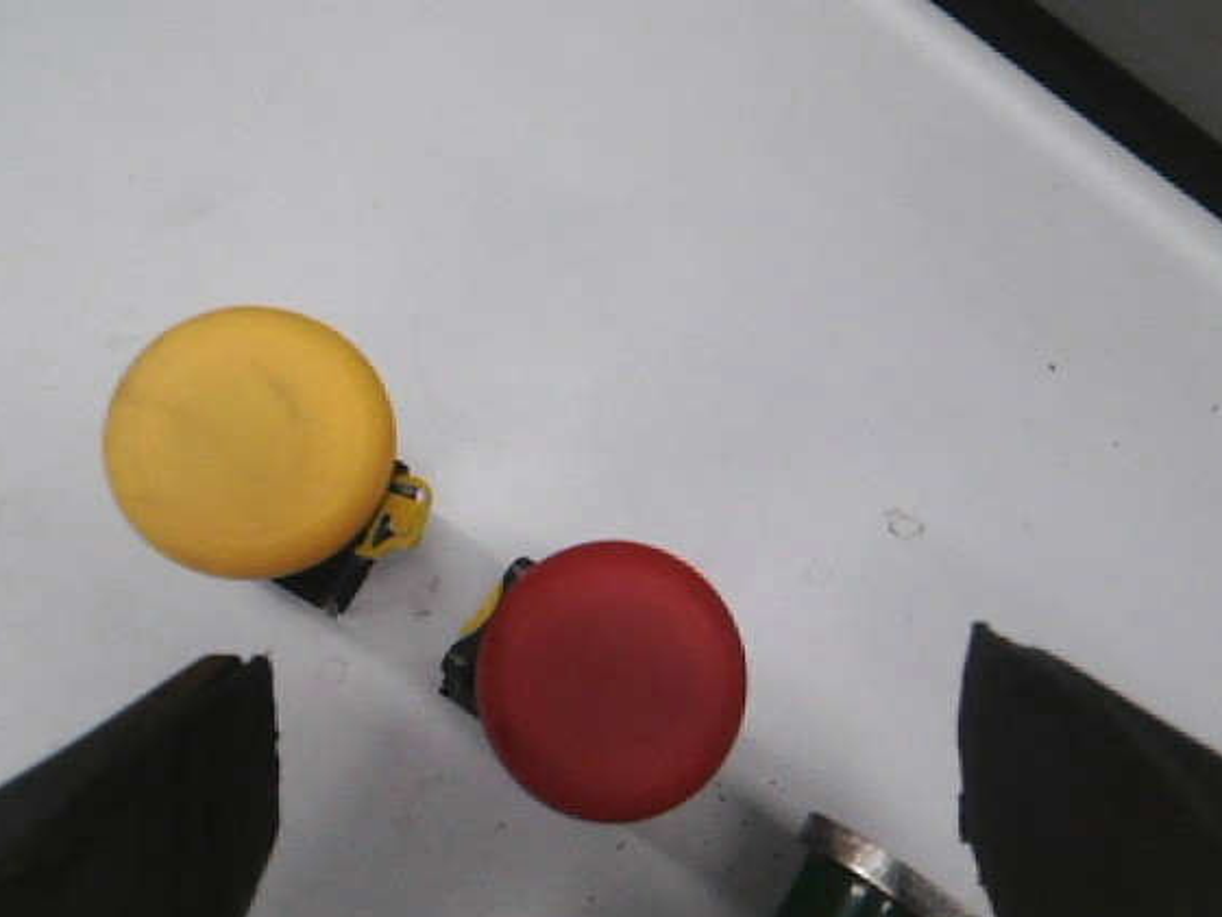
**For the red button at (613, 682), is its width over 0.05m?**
no

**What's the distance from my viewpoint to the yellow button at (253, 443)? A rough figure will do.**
15cm

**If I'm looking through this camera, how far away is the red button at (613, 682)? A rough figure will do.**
15cm

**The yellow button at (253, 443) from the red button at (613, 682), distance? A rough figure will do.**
6cm

